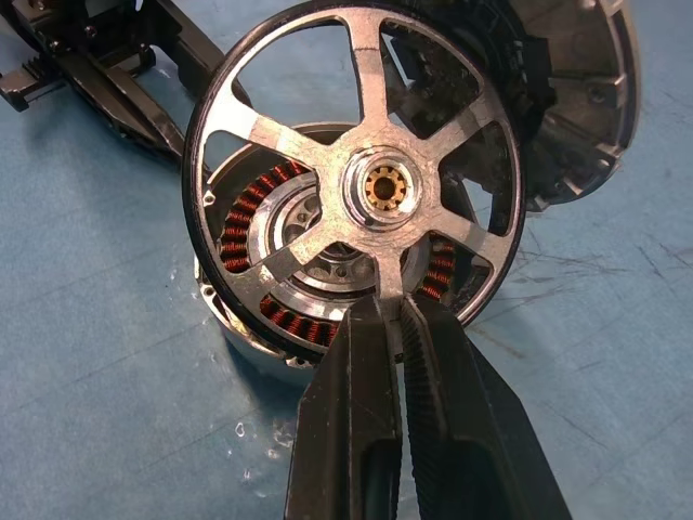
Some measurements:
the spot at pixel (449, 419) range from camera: 61 mm
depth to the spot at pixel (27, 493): 135 mm
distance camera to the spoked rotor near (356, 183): 92 mm
